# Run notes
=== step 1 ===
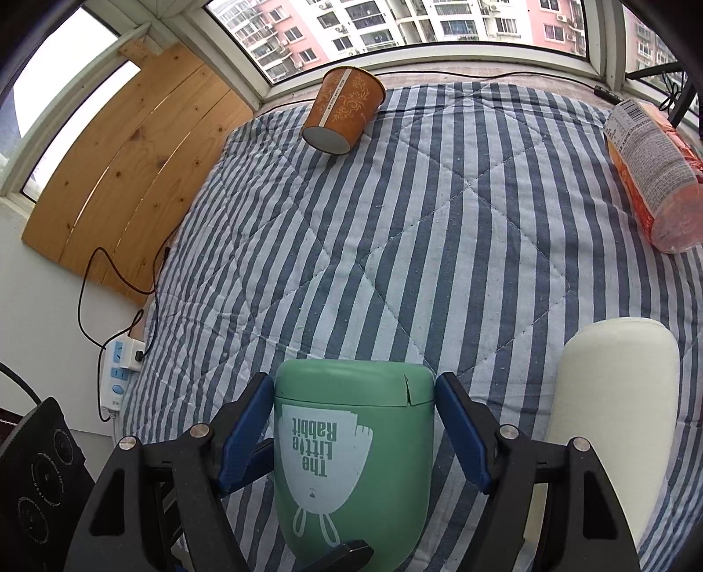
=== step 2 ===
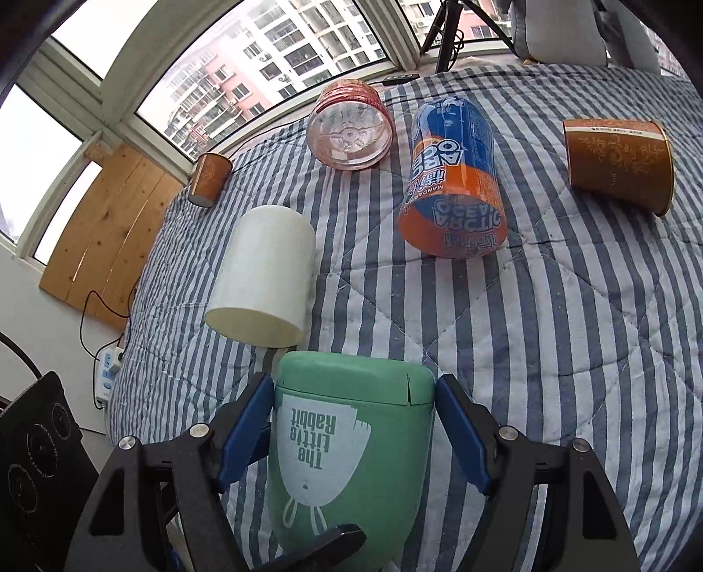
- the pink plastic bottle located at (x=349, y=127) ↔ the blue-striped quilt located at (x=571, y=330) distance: 24.3cm
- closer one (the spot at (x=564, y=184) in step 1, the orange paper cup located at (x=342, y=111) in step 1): The spot at (x=564, y=184) in step 1
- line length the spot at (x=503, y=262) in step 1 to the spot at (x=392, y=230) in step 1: 8.4cm
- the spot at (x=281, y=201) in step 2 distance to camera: 29.8cm
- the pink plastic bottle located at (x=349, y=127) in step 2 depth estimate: 21.6cm
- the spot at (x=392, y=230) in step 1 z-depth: 19.5cm
